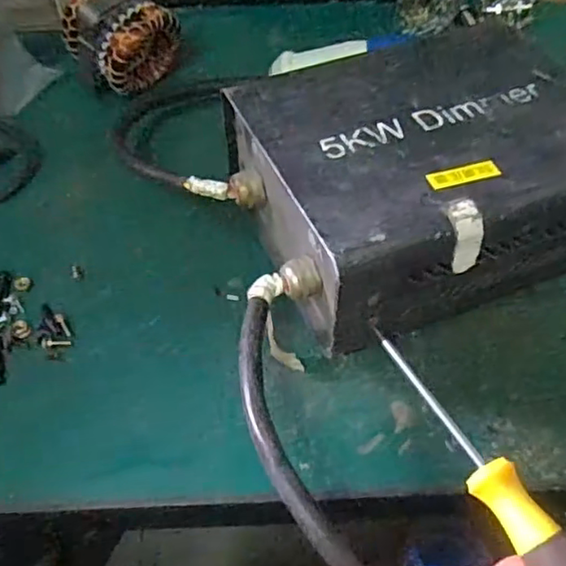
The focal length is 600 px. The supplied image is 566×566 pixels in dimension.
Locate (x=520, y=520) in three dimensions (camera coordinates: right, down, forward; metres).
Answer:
(0.109, 0.109, 0.272)

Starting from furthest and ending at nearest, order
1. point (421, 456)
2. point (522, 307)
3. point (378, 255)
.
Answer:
point (522, 307), point (421, 456), point (378, 255)

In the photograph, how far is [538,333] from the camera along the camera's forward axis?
0.397 metres

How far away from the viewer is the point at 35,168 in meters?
0.504

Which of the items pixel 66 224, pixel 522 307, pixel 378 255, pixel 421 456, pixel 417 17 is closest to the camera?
pixel 378 255

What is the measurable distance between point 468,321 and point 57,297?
0.282 metres

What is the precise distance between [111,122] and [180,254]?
16.7 cm

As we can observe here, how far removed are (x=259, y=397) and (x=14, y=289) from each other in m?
0.220

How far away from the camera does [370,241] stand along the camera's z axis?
312mm

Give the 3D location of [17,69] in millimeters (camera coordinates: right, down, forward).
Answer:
(-245, -196, 568)

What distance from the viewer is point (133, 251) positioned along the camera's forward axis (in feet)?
1.462

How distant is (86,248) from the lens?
452mm

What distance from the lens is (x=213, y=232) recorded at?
17.61 inches

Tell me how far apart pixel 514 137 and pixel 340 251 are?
0.140 meters

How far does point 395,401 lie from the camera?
14.51 inches

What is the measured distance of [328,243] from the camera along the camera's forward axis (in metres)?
0.312

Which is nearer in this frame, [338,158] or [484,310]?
[338,158]

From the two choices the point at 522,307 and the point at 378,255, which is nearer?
the point at 378,255

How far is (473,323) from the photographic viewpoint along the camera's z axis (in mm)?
402

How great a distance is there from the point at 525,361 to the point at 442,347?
0.053 meters

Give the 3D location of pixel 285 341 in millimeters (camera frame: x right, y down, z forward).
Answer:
(1, 39, 401)

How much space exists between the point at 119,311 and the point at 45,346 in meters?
0.053

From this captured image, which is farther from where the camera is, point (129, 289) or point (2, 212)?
point (2, 212)
